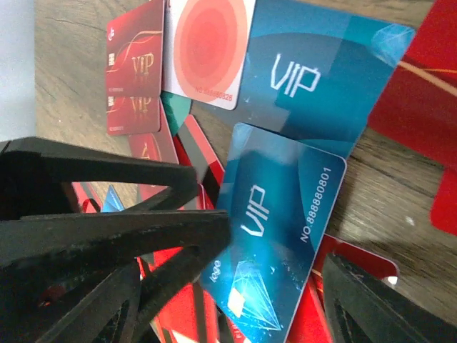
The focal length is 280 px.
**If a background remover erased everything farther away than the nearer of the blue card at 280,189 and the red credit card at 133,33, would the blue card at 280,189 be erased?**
No.

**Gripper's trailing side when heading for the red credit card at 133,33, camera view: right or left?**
Right.

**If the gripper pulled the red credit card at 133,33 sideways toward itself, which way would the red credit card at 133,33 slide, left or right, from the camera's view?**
Right.

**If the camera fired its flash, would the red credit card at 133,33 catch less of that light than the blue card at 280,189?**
Yes.

